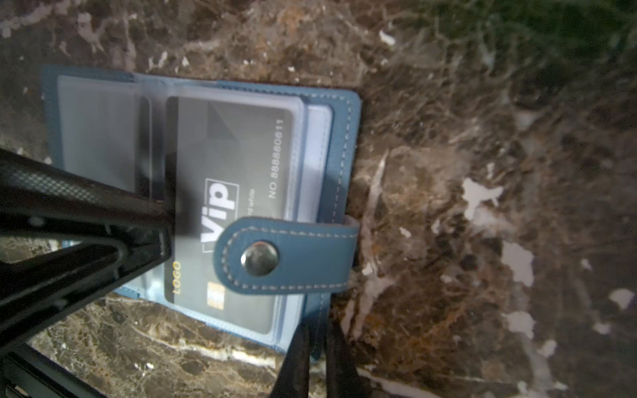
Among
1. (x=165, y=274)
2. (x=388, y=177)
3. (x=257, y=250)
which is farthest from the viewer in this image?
(x=165, y=274)

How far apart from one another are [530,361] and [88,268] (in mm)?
153

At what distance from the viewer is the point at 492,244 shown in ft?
0.247

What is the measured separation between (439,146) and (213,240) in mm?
93

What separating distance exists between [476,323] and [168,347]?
0.498ft

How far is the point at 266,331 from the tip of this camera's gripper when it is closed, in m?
0.020

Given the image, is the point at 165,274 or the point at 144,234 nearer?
the point at 144,234

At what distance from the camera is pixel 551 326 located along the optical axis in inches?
2.91

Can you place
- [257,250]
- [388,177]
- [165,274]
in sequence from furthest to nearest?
[165,274] > [388,177] > [257,250]

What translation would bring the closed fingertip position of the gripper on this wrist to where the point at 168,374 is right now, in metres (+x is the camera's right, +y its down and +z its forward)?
(-0.084, 0.040, 0.034)

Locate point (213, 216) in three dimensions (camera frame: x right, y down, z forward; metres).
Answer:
(-0.042, 0.004, 0.092)

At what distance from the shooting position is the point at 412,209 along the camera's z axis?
0.265ft

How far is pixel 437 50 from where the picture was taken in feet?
0.236

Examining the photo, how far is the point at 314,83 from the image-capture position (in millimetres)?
84

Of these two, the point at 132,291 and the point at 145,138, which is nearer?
the point at 145,138

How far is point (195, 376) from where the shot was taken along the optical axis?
12.2 centimetres

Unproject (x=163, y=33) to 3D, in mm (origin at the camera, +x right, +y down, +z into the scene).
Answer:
(-68, -72, 98)

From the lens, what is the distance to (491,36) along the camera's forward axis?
6.8 centimetres

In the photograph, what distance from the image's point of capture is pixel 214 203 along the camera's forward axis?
9.1cm

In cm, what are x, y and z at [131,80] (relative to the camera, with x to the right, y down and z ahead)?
(-7.9, -5.1, 9.5)

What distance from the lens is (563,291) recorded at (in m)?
0.072

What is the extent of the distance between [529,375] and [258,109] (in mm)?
130

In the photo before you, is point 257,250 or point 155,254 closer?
point 257,250

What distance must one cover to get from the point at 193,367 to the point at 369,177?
0.133 m

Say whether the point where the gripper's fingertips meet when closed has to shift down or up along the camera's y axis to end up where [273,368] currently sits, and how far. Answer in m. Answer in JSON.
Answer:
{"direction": "down", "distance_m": 0.022}

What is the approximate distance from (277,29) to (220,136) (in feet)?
0.145

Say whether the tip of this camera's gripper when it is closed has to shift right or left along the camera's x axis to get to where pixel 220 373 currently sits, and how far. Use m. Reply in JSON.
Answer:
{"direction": "left", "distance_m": 0.049}
